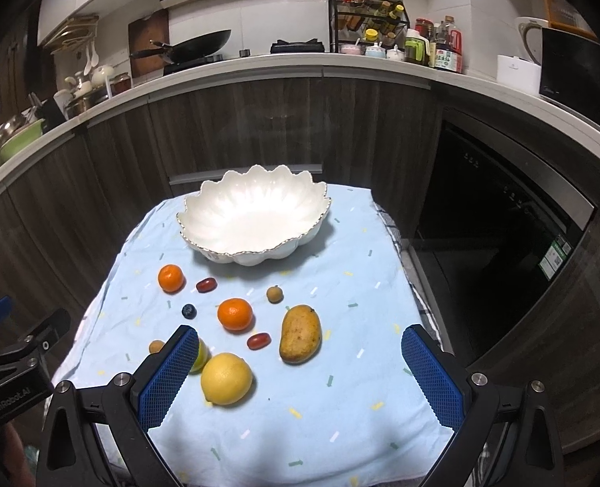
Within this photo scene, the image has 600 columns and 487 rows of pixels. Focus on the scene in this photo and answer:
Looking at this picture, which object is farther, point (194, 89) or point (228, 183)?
point (194, 89)

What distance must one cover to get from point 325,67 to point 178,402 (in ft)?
2.740

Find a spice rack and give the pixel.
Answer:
[363,18]

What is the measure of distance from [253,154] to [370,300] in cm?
65.0

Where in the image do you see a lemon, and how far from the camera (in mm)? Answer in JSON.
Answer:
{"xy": [226, 378], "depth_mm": 216}

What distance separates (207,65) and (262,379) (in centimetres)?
79.2

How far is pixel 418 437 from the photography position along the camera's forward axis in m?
0.173

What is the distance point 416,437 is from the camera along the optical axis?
6.84 inches

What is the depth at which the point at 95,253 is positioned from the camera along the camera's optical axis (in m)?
0.798

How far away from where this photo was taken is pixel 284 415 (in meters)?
0.222

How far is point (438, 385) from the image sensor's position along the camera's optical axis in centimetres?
6.7

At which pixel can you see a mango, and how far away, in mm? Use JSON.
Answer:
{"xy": [300, 333], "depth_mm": 273}

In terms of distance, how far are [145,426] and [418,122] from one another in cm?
91.0

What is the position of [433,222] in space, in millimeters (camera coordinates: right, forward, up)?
(482, 794, 81)

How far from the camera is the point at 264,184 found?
539 mm

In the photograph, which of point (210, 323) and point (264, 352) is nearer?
point (264, 352)

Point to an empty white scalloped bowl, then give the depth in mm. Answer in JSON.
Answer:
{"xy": [252, 220], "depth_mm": 495}

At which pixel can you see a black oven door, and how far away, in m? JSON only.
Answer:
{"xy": [495, 220], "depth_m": 0.457}

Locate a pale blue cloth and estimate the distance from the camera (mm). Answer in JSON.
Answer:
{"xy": [336, 399], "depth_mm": 234}

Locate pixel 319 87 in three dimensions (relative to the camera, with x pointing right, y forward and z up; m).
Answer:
(0.058, 0.637, 0.474)

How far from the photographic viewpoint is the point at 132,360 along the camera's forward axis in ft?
0.856

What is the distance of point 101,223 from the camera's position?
84.1cm

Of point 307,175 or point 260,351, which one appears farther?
point 307,175
